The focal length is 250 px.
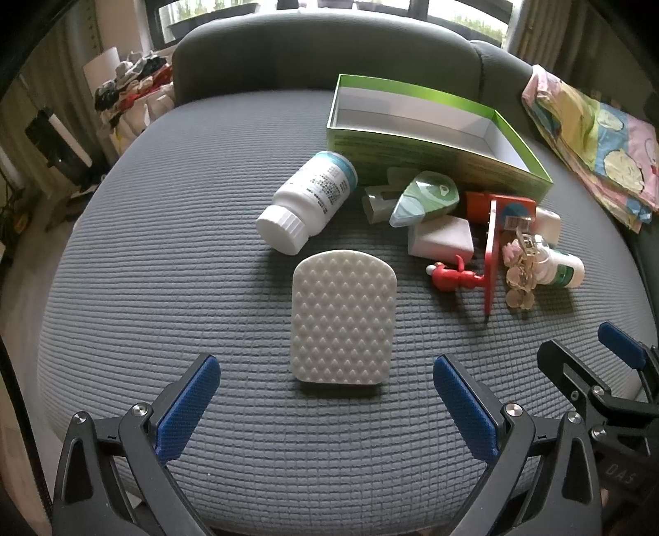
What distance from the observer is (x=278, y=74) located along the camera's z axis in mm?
425

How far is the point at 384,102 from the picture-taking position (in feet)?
1.101

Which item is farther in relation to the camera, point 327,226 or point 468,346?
point 327,226

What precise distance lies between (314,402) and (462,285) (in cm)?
14.4

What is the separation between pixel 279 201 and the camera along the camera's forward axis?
7.64 inches

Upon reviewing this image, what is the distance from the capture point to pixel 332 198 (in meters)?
0.204

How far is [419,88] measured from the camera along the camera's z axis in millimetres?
300

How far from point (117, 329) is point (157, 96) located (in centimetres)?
61.4

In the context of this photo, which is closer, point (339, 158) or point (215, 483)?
point (215, 483)

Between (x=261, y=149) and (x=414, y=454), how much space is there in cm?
36.0

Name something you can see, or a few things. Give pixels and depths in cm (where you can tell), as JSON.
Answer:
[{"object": "blue band", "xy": [344, 167]}, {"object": "green tape dispenser", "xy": [424, 198], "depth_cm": 20.3}, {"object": "green open box", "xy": [433, 136], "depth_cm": 33.0}]

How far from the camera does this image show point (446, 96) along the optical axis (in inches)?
11.78

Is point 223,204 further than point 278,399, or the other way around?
point 223,204

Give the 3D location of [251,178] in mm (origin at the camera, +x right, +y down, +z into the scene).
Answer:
(-87, -118, 265)

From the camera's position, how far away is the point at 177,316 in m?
0.184

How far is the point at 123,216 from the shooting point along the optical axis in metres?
0.238

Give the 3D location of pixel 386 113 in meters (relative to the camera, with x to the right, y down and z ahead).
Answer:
(0.101, -0.284, 0.353)

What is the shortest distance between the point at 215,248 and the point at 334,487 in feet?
0.715
